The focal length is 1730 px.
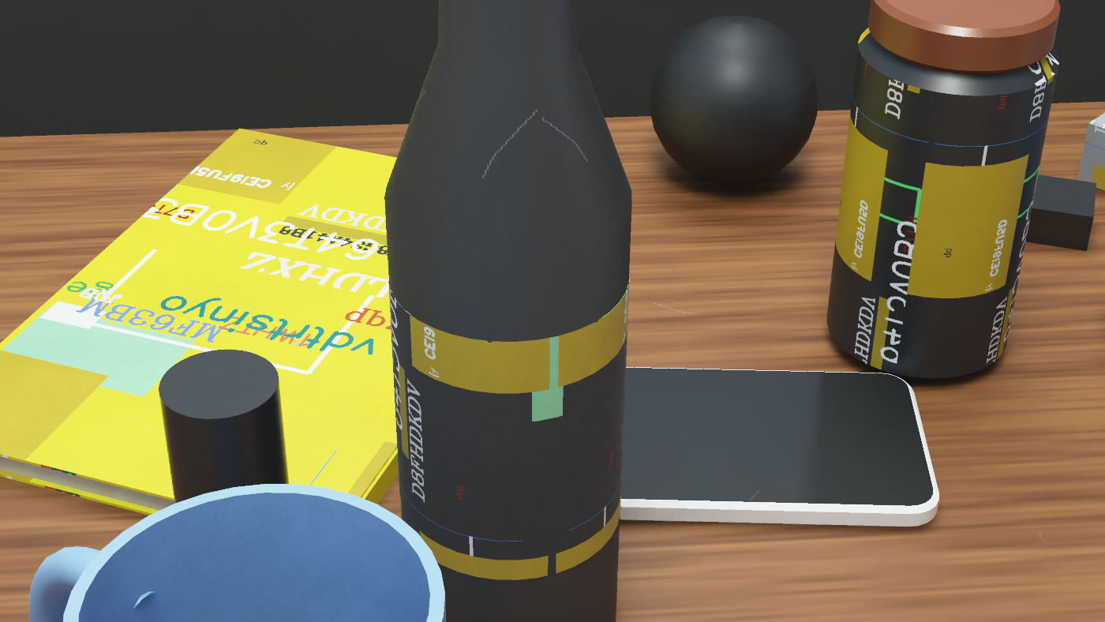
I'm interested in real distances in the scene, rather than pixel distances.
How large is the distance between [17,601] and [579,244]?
213 millimetres

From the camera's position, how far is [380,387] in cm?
57.0

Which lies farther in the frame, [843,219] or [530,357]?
[843,219]

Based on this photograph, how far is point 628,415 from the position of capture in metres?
0.56

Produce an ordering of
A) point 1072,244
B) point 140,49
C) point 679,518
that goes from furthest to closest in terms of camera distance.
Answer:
point 140,49
point 1072,244
point 679,518

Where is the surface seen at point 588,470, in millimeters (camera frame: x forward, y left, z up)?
(439, -9, -41)

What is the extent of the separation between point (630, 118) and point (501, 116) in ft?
1.22

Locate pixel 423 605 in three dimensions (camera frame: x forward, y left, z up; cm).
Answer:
(36.3, 2.7, -6.2)

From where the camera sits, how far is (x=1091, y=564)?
1.689 ft

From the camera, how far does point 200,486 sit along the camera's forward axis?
453 mm

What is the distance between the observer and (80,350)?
1.925 feet

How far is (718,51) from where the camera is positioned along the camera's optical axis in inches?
26.19

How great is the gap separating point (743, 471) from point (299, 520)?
0.20 m

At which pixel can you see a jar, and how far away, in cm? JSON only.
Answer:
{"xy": [940, 181], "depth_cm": 54.2}

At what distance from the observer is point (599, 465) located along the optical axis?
44.2 cm

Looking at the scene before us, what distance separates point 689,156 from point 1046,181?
0.14 metres

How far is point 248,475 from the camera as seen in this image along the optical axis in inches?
17.83
